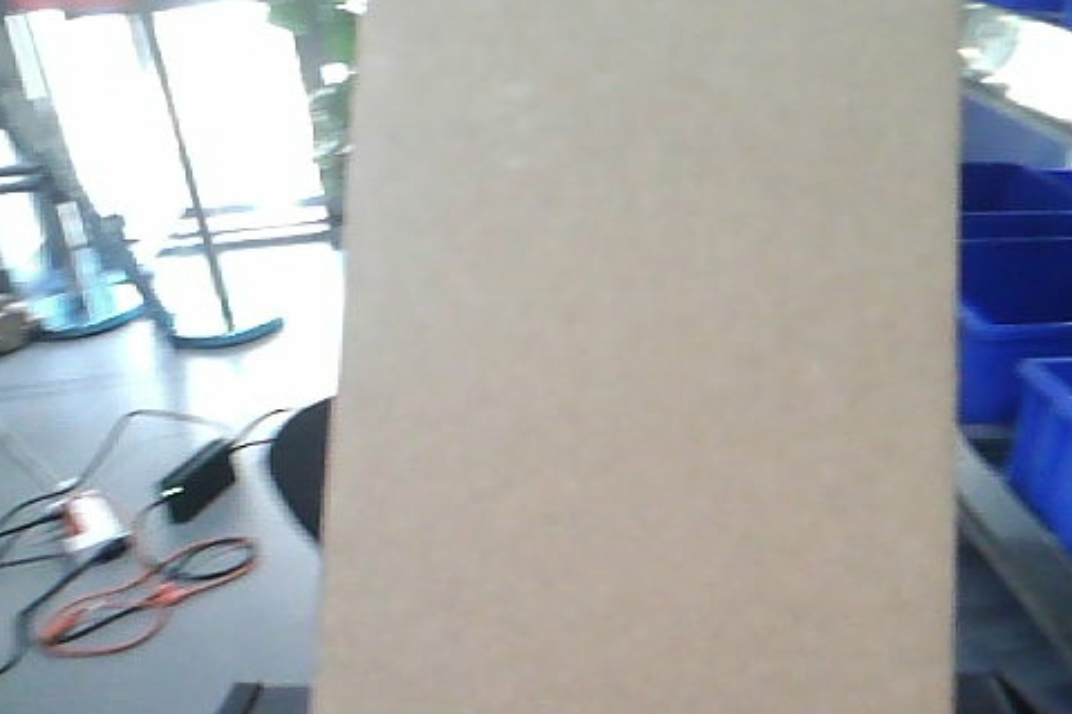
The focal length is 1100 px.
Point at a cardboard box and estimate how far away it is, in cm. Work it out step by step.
Location: (634, 444)
Edge pixels: (330, 482), (952, 489)
Apparent size = √((952 - 330)² + (489 - 482)²) = 622 px
Real size ≈ 4.6 cm
Distance = focal length × real size / apparent size = 1100 × 4.6 / 622 = 8.1 cm
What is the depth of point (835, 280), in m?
0.084
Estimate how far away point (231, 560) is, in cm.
205.4
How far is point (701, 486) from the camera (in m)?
0.081
